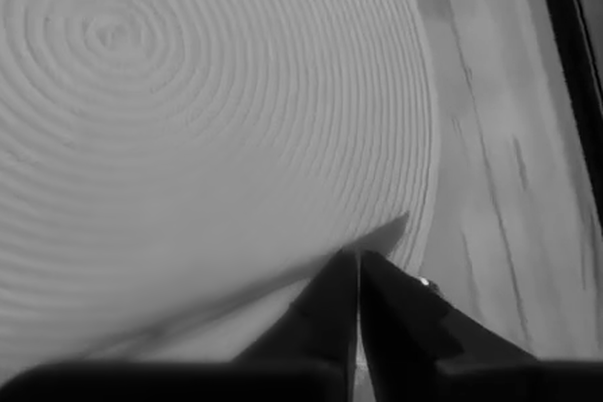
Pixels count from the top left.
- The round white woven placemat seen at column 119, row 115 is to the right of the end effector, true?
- no
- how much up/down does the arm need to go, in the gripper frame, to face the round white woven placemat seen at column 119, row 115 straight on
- up 2.6 cm
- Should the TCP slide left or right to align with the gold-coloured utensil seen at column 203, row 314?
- left
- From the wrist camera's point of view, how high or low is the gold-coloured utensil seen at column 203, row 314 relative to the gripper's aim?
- down 4.9 cm
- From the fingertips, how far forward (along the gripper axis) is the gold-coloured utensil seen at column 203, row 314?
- 5.0 cm
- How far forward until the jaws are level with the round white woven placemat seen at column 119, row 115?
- 7.0 cm
